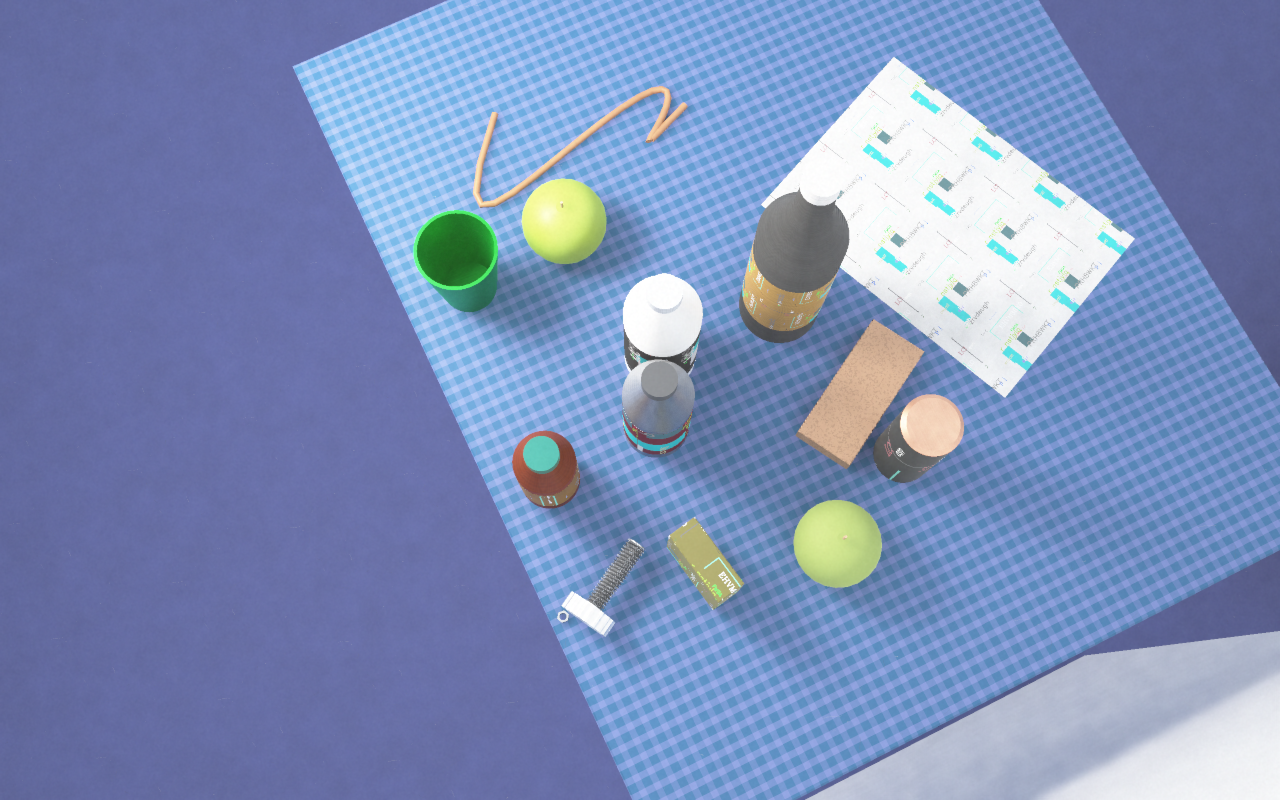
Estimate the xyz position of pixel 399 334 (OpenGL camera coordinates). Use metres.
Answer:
(-0.410, 0.112, -2.181)

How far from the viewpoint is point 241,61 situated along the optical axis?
2.301m

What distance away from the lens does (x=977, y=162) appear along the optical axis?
1.261 m

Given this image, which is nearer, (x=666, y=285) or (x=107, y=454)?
(x=666, y=285)

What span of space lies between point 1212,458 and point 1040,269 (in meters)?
0.236

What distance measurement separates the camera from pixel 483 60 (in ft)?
4.219

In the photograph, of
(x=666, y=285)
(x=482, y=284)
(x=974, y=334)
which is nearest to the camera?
(x=666, y=285)

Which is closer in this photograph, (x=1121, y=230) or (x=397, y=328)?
(x=1121, y=230)

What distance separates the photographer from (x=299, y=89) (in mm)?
2288

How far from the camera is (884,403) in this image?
1.181 metres

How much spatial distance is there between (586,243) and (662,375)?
0.207 metres

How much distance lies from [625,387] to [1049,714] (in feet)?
2.923

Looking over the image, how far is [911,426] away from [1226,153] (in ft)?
5.000

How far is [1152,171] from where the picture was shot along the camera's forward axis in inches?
88.86

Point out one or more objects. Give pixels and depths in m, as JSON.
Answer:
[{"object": "bottle", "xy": [662, 322], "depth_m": 1.054}]

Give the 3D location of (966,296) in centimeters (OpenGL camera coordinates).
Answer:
(31.3, 9.9, -122.8)

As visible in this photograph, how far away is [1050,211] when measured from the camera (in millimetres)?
1249

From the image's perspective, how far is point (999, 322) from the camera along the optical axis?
122.2 centimetres
